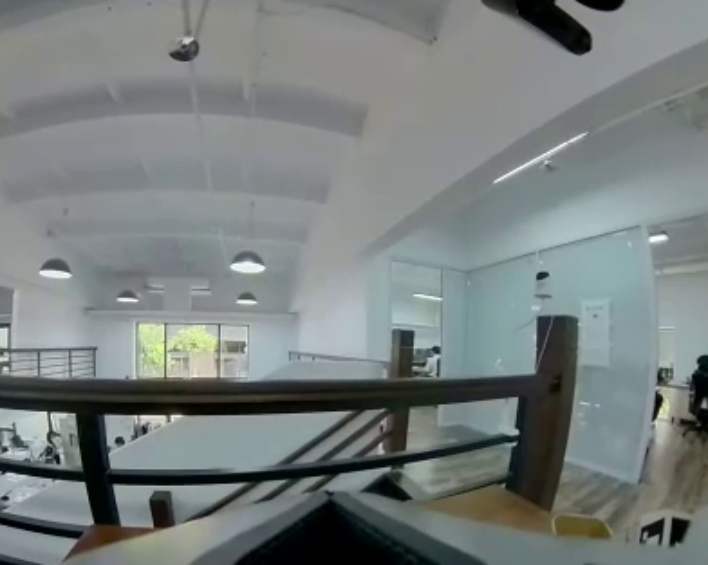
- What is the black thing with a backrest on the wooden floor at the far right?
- An office chair
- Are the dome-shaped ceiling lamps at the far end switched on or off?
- The dome-shaped lamps are switched on.
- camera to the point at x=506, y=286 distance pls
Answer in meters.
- About 3.55 metres
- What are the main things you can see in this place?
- Railings, wooden posts, lamps, a window, glass panels, an office chair
